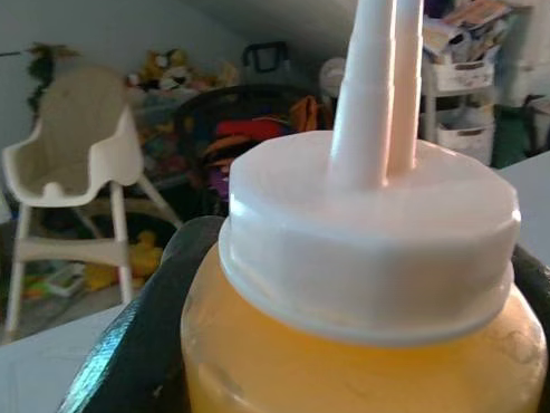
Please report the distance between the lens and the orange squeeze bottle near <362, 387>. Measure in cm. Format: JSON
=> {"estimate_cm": 6.2}
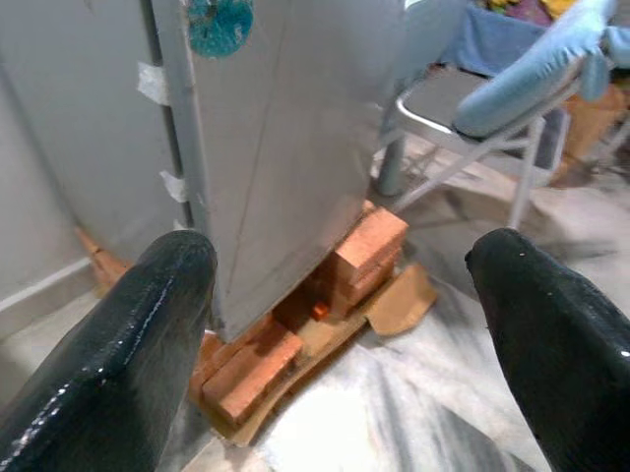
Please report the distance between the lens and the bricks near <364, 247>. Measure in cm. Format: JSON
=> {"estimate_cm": 89.3}
